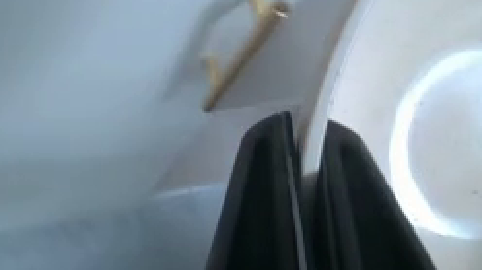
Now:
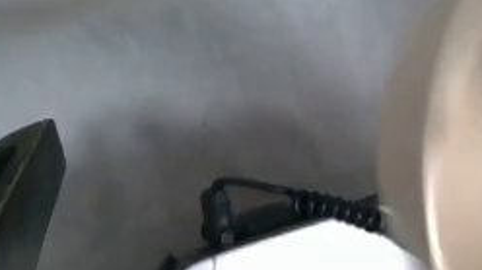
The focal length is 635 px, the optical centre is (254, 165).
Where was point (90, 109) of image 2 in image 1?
out of view
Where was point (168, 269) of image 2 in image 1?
out of view
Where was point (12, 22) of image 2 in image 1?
[19, 219]
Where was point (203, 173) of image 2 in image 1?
out of view
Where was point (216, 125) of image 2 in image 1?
out of view
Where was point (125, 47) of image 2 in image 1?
[85, 238]
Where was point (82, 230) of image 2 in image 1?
out of view
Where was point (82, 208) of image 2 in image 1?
out of view
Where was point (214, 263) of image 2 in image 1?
out of view
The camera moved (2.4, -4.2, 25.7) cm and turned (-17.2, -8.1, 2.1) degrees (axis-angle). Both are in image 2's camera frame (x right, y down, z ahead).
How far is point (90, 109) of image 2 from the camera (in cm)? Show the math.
Same point in image 1: out of view, so can't triangulate
Estimated depth ~ 68.6 cm
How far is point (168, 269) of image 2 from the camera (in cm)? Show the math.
Same point in image 1: out of view, so can't triangulate
Estimated depth ~ 50.5 cm
